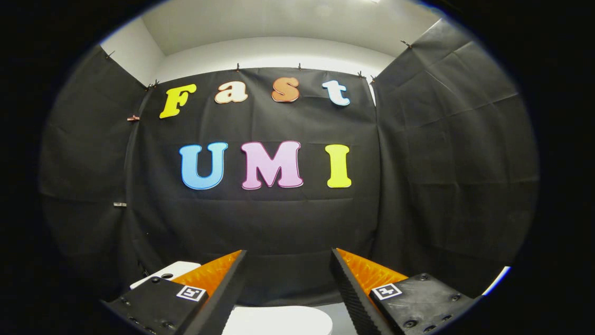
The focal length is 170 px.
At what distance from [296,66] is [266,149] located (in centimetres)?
107.4

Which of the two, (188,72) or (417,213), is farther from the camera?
(188,72)

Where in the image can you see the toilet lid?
(276, 328)

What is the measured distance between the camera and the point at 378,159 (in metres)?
1.223

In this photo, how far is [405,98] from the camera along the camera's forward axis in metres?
1.010

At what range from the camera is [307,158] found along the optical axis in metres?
1.108

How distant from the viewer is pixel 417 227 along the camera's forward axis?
2.576 ft

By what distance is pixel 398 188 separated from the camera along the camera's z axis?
103.1cm

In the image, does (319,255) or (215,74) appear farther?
(215,74)

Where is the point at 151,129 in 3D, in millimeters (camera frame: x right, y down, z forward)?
(-1110, -367, 944)

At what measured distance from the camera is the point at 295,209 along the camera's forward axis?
0.989m

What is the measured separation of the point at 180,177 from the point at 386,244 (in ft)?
4.800

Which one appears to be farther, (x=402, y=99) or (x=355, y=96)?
(x=355, y=96)

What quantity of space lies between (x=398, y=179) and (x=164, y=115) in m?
1.810

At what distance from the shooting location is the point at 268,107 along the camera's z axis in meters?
1.197

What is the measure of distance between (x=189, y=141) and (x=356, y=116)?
1.273 meters

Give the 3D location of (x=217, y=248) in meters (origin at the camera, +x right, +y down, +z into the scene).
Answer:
(-0.483, 0.552, 0.861)

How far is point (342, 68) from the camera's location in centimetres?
152.4
